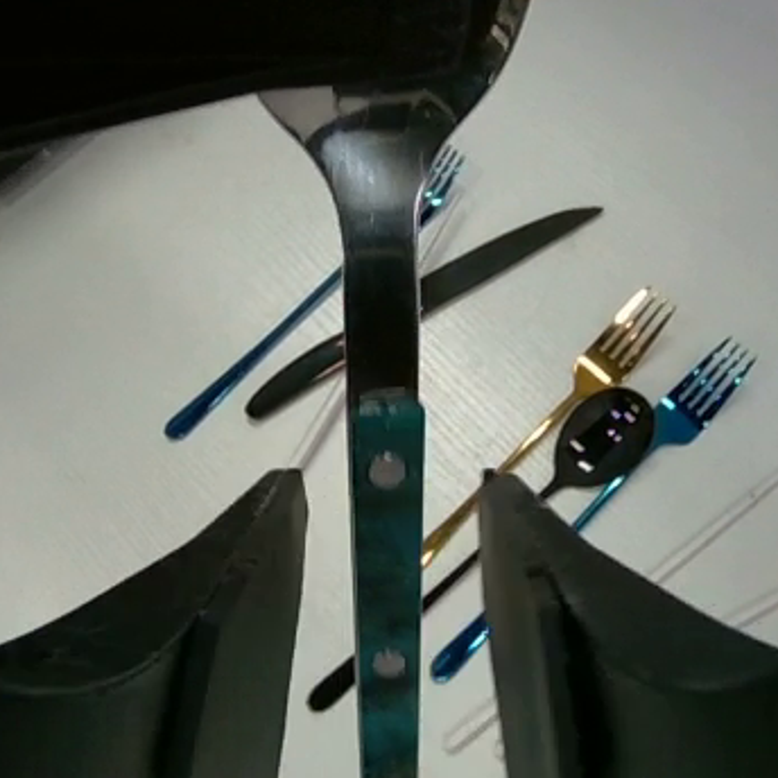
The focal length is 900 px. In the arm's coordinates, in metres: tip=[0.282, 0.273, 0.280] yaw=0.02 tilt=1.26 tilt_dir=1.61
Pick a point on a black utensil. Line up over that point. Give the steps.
Black utensil: pixel (604, 437)
Where the gripper would land: (388, 489)
Gap right in the picture: about 0.082 m
Gap up in the picture: about 0.090 m
Picture right, in the arm's axes = (cos(yaw), sin(yaw)) = (cos(0.02), sin(0.02)) = (1.000, 0.020)
Picture up, in the arm's axes = (-sin(yaw), cos(yaw)) = (-0.020, 1.000)
Move = gap right * picture right + gap up * picture up = 0.082 * (1.000, 0.020) + 0.090 * (-0.020, 1.000) = (0.080, 0.092) m
Goal = tip + move = (0.282, 0.273) + (0.080, 0.092) = (0.362, 0.365) m
Distance to move = sqrt(0.080^2 + 0.092^2) = 0.122 m
Lined up already (within 0.02 m)? 0.122 >= 0.02, so no
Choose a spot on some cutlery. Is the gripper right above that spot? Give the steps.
Cutlery: pixel (238, 369)
Where the gripper would land: (388, 489)
Gap right in the picture: about -0.097 m
Gap up in the picture: about 0.138 m
Picture right, in the arm's axes = (cos(yaw), sin(yaw)) = (cos(0.02), sin(0.02)) = (1.000, 0.020)
Picture up, in the arm's axes = (-sin(yaw), cos(yaw)) = (-0.020, 1.000)
Move = gap right * picture right + gap up * picture up = -0.097 * (1.000, 0.020) + 0.138 * (-0.020, 1.000) = (-0.100, 0.136) m
Goal = tip + move = (0.282, 0.273) + (-0.100, 0.136) = (0.182, 0.409) m
Distance to move = sqrt((-0.100)^2 + 0.136^2) = 0.169 m
Lined up (within 0.02 m)? 0.169 >= 0.02, so no
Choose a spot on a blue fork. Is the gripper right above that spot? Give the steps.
Blue fork: pixel (690, 408)
Where the gripper would land: (388, 489)
Gap right in the picture: about 0.127 m
Gap up in the picture: about 0.110 m
Picture right, in the arm's axes = (cos(yaw), sin(yaw)) = (cos(0.02), sin(0.02)) = (1.000, 0.020)
Picture up, in the arm's axes = (-sin(yaw), cos(yaw)) = (-0.020, 1.000)
Move = gap right * picture right + gap up * picture up = 0.127 * (1.000, 0.020) + 0.110 * (-0.020, 1.000) = (0.125, 0.113) m
Goal = tip + move = (0.282, 0.273) + (0.125, 0.113) = (0.407, 0.386) m
Distance to move = sqrt(0.125^2 + 0.113^2) = 0.169 m
Lined up (within 0.02 m)? 0.169 >= 0.02, so no
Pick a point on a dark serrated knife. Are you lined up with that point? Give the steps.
Dark serrated knife: pixel (489, 261)
Where the gripper would land: (388, 489)
Gap right in the picture: about 0.034 m
Gap up in the picture: about 0.194 m
Picture right, in the arm's axes = (cos(yaw), sin(yaw)) = (cos(0.02), sin(0.02)) = (1.000, 0.020)
Picture up, in the arm's axes = (-sin(yaw), cos(yaw)) = (-0.020, 1.000)
Move = gap right * picture right + gap up * picture up = 0.034 * (1.000, 0.020) + 0.194 * (-0.020, 1.000) = (0.030, 0.195) m
Goal = tip + move = (0.282, 0.273) + (0.030, 0.195) = (0.312, 0.468) m
Distance to move = sqrt(0.030^2 + 0.195^2) = 0.197 m
Lined up (within 0.02 m)? 0.197 >= 0.02, so no
